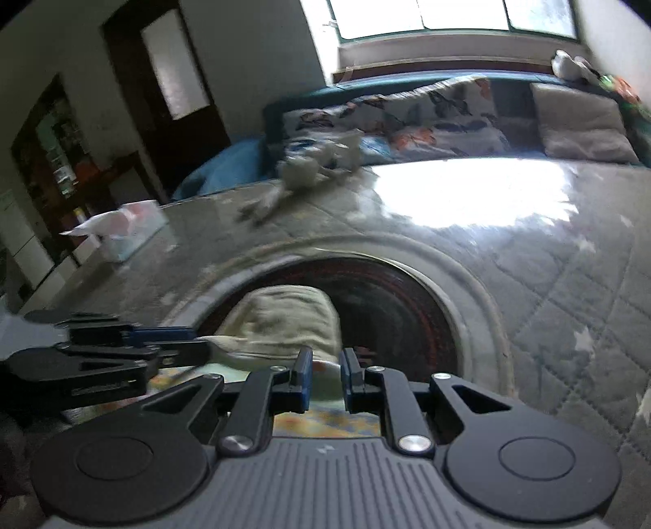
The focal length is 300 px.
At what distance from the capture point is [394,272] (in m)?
0.25

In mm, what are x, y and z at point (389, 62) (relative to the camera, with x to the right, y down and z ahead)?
(411, -1379, 1504)

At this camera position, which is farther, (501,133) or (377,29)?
(377,29)

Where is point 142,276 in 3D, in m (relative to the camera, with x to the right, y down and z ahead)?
(-0.255, -0.009, 0.370)

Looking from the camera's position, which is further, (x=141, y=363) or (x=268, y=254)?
(x=268, y=254)

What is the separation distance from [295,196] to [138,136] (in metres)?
2.42

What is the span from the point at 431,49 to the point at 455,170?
6.582 ft

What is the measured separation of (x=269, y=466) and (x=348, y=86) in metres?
1.79

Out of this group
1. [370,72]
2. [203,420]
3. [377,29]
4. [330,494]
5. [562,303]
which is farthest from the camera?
[377,29]

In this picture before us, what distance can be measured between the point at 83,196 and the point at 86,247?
155.7 centimetres

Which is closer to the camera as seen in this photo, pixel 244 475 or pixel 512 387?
pixel 244 475

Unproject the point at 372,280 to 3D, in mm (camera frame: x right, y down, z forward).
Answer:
(39, -2, 250)

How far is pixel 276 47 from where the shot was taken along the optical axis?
138.9 cm

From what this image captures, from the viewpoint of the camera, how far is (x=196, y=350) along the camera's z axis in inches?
7.82

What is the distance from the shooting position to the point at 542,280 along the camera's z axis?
0.633ft

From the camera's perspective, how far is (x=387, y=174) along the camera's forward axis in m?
0.40

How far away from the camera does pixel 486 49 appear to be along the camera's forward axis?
144.1 centimetres

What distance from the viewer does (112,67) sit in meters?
1.54

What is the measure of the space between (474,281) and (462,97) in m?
1.44

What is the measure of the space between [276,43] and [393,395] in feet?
6.47

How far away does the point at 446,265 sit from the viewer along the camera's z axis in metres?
0.24

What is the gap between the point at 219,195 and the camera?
52.7cm

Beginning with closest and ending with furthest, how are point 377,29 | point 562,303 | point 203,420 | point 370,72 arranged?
1. point 203,420
2. point 562,303
3. point 370,72
4. point 377,29
